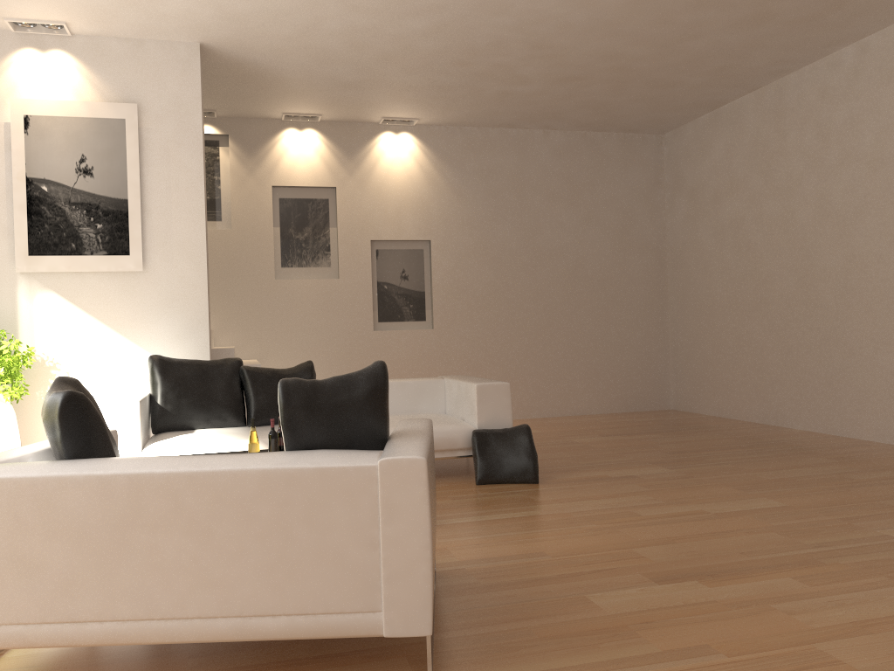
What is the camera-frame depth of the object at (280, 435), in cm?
470.8
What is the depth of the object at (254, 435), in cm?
457.0
